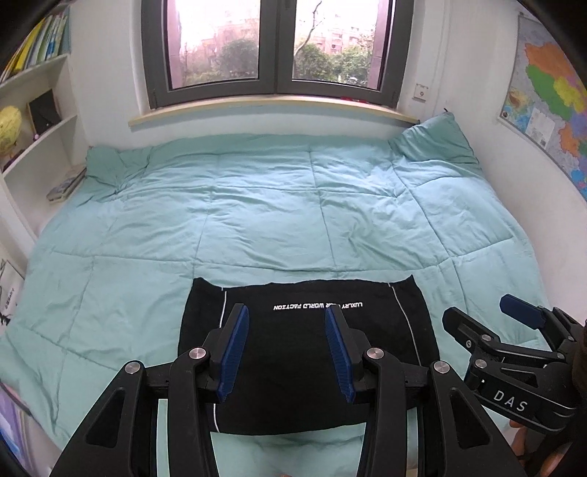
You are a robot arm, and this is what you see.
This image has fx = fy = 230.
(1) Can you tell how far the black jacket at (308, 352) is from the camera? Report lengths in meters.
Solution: 0.385 m
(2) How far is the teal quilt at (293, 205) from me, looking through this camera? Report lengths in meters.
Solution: 0.745 m
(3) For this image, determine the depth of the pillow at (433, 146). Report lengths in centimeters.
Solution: 75.6 cm
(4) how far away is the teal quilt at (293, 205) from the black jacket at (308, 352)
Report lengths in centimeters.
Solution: 49.2 cm
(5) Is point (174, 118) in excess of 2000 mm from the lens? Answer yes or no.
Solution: no
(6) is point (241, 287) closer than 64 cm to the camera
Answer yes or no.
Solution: yes
